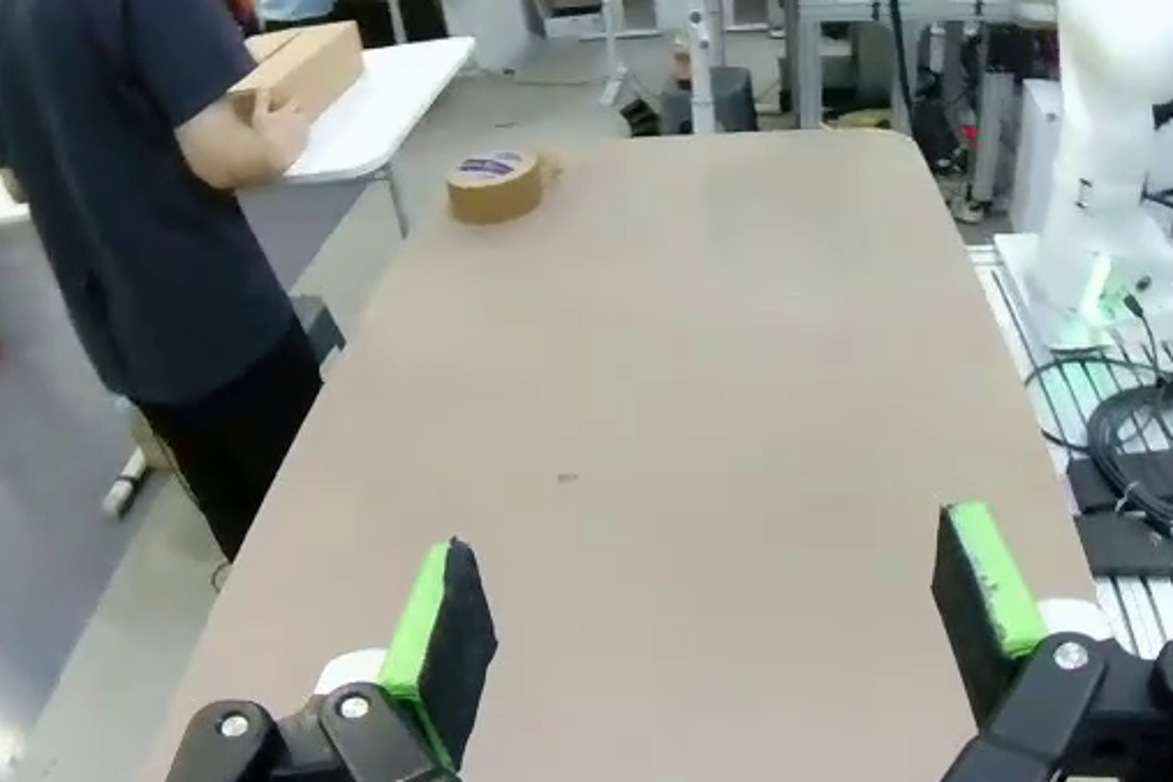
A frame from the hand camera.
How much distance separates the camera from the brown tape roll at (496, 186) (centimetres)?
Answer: 90.3 cm
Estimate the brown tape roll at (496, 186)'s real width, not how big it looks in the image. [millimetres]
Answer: 110 mm
